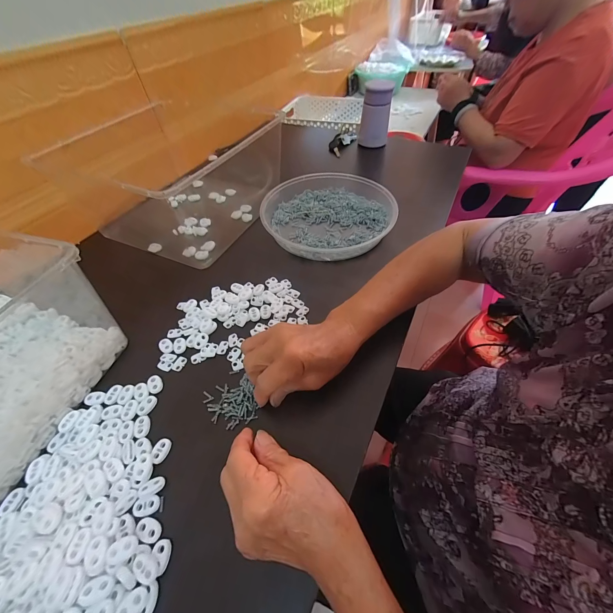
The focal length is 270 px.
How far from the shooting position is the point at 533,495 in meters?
0.22

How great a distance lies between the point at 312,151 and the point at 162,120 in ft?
1.63

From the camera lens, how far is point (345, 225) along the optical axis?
0.49m

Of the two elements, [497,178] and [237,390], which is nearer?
[237,390]

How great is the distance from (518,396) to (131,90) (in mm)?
768

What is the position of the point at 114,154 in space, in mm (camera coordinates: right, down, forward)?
(-404, -321, 570)

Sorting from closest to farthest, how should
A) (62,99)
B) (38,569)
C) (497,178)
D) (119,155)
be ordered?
(38,569), (62,99), (119,155), (497,178)

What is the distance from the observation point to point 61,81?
429mm

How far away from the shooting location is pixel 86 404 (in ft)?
1.00

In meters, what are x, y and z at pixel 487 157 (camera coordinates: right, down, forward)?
(0.558, -0.460, 0.833)

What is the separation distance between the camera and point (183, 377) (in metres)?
0.33

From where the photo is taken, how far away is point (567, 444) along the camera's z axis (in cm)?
20.2

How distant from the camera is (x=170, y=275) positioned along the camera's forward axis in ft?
1.43

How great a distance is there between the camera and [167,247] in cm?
48.4

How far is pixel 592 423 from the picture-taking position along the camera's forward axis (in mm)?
192

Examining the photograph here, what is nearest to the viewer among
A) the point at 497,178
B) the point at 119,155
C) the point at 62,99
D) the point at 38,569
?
the point at 38,569

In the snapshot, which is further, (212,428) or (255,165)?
(255,165)

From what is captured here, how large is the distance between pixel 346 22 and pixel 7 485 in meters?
2.49

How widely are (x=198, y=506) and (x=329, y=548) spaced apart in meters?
0.14

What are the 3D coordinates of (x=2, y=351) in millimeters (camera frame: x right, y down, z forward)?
(-386, 57, 343)

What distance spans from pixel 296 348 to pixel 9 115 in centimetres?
54.8

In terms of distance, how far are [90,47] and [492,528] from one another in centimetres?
81.7

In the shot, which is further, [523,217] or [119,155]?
[119,155]
